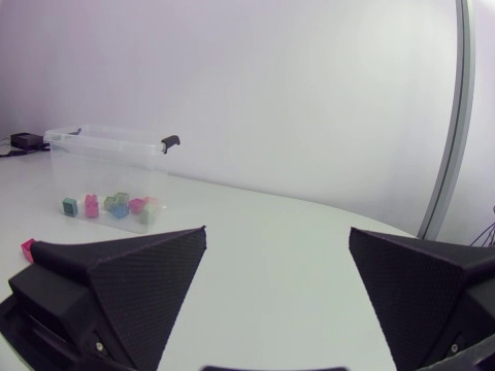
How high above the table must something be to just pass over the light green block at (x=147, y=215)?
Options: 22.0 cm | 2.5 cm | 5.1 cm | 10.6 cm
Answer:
5.1 cm
